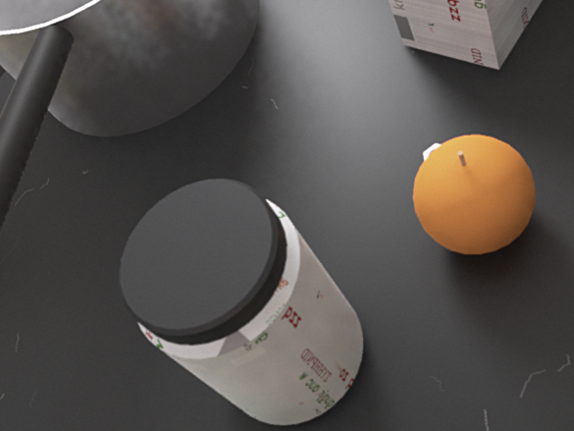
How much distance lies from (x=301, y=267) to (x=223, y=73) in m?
0.266

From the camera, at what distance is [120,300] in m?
0.500

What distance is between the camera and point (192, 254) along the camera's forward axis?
335 mm

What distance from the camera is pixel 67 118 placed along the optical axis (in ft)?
1.901

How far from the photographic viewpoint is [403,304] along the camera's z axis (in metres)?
0.426

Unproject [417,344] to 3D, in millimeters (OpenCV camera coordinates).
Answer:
(70, 69, 411)

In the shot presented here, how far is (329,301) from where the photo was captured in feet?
1.212

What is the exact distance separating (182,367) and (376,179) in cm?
16.3

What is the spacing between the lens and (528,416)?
372 millimetres

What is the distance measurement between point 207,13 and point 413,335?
10.41 inches

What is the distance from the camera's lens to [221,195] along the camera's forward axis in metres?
0.346

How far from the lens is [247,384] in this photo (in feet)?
1.171

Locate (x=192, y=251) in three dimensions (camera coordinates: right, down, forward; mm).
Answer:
(-41, 16, 336)

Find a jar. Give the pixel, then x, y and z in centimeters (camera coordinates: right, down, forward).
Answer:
(241, 301), at (-1.8, 3.5, 31.4)

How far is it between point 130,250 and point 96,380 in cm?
15.9
